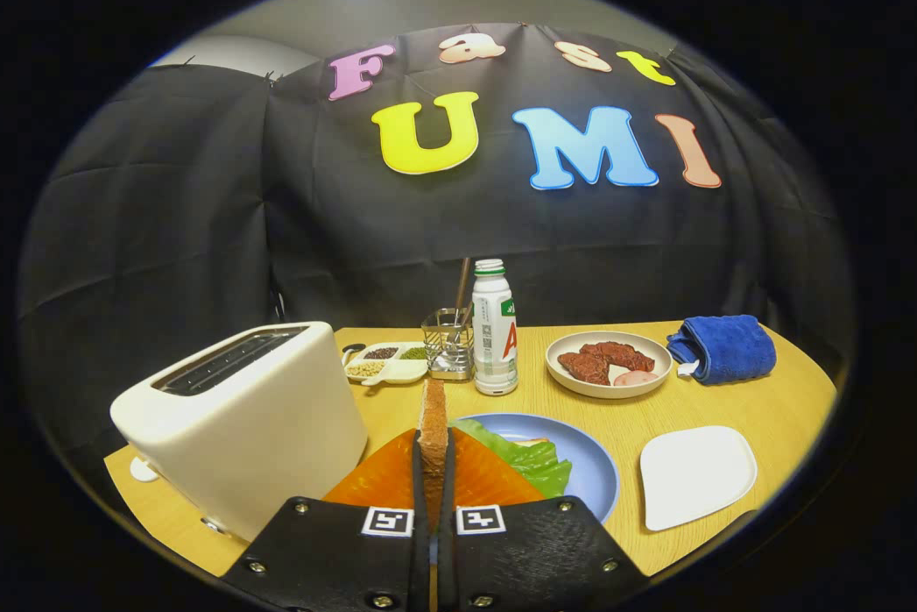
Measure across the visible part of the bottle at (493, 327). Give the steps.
True span ≈ 5.6 cm
Edges: (473, 328), (515, 326)
Apparent span = √((515 - 473)² + (328 - 326)²) = 42 px
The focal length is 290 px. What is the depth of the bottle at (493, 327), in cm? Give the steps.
Depth = focal length × true span / apparent span = 290 × 5.6 / 42 = 38.7 cm
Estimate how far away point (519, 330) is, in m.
0.649
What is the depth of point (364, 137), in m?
0.674
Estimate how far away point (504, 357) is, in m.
0.381
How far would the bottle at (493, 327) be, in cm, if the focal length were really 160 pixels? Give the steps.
Depth = focal length × true span / apparent span = 160 × 5.6 / 42 = 21.3 cm
